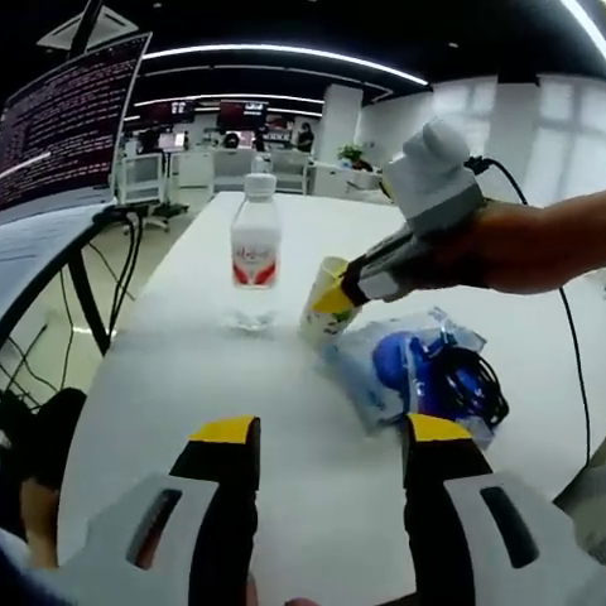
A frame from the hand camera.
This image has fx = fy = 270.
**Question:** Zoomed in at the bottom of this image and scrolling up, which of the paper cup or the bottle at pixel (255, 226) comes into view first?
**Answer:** The paper cup.

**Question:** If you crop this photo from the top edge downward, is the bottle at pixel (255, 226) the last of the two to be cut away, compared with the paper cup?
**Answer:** No.

